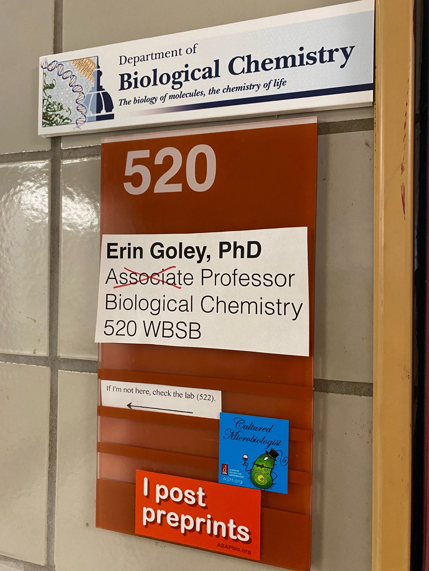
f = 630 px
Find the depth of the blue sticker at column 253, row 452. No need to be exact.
56 centimetres
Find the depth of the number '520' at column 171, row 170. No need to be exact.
60 centimetres
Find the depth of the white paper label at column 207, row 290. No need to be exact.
58 centimetres
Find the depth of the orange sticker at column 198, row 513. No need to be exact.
58 centimetres
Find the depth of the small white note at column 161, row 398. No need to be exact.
60 centimetres
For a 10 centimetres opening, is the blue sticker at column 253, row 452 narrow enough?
yep
